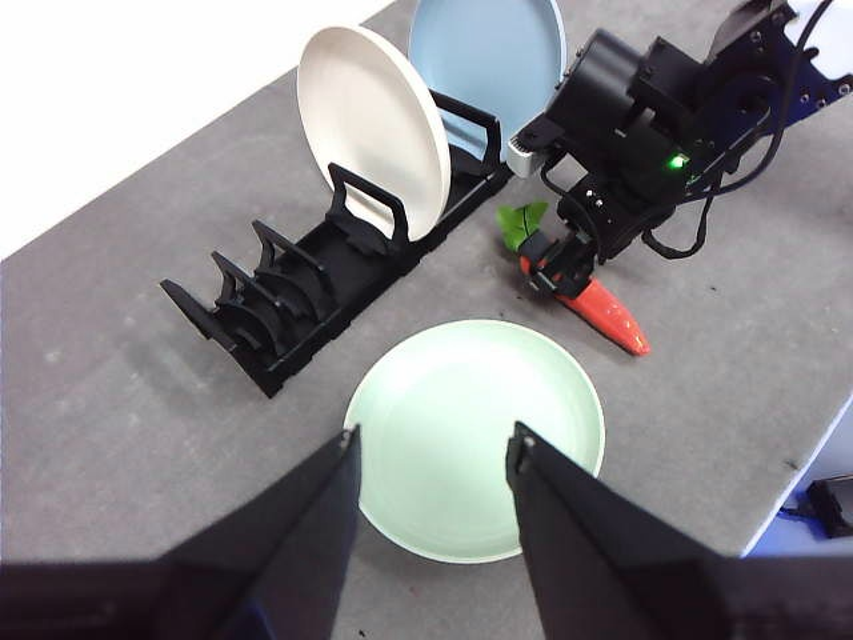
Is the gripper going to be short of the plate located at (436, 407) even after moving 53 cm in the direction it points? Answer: no
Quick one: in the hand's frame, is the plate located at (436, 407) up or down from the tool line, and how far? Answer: 17.3 cm down
